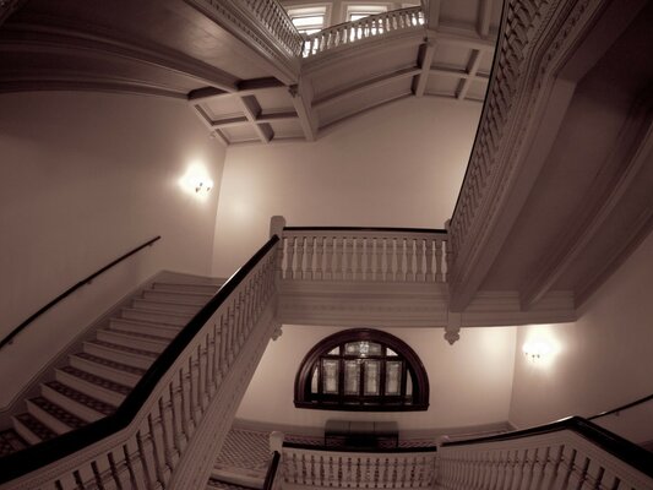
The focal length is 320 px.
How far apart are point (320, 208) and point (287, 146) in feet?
4.87

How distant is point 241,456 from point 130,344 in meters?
2.80

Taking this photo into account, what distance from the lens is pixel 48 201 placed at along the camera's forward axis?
11.1 feet

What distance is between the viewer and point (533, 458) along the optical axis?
2.12 meters

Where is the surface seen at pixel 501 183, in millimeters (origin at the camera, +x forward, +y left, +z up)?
(2636, -1444, 510)

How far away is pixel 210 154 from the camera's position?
20.1ft

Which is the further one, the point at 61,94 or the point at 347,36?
the point at 347,36

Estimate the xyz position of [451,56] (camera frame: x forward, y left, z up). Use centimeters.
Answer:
(611, -239, 360)

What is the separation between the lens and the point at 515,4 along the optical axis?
7.52 feet

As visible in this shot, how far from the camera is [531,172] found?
2.42 metres

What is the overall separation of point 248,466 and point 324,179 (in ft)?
16.3

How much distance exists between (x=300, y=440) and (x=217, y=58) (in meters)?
6.10

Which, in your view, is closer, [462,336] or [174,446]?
[174,446]

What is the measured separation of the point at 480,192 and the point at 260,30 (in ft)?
10.7

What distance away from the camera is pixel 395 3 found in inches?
273

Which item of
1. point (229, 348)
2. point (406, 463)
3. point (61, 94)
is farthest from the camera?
point (406, 463)

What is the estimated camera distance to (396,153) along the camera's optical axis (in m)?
6.50

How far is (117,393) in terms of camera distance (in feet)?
8.77

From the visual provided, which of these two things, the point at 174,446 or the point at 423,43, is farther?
the point at 423,43

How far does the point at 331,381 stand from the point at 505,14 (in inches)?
231

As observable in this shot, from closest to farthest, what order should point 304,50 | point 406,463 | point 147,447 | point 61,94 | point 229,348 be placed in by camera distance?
point 147,447 → point 229,348 → point 61,94 → point 406,463 → point 304,50

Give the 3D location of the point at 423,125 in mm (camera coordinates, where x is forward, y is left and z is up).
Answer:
(6614, -2000, 2471)

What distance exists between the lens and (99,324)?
389 cm
